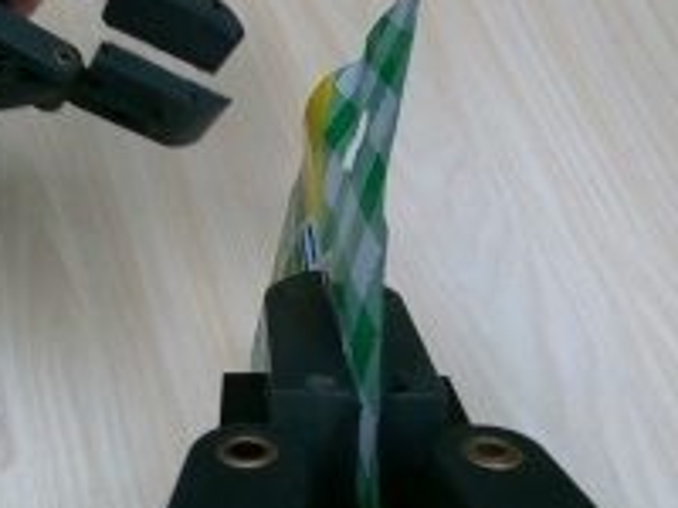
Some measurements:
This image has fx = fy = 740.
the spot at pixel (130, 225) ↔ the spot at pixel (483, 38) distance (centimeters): 18
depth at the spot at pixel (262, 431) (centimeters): 7
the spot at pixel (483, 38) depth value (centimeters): 35
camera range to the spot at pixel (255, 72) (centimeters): 33
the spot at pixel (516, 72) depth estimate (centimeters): 34
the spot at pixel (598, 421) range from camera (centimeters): 28
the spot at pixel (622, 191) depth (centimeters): 32
